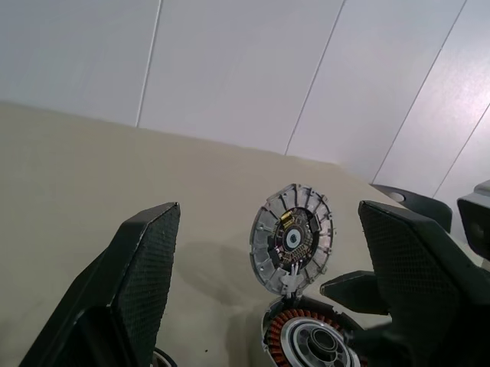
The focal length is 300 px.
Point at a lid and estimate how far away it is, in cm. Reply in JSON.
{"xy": [292, 236], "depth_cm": 24.5}
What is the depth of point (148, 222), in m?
0.078
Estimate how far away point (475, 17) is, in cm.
88.6
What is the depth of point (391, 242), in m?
0.084
